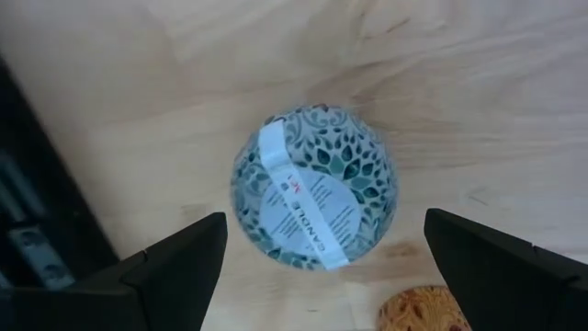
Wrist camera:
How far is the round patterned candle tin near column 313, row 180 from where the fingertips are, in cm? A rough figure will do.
My estimate: 2 cm.
